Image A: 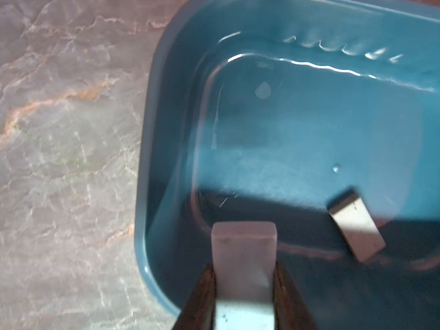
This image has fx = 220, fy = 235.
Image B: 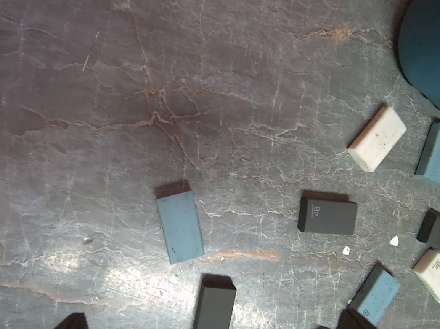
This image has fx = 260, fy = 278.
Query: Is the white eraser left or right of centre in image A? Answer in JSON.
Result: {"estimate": "right"}
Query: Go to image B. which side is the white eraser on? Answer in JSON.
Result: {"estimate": "right"}
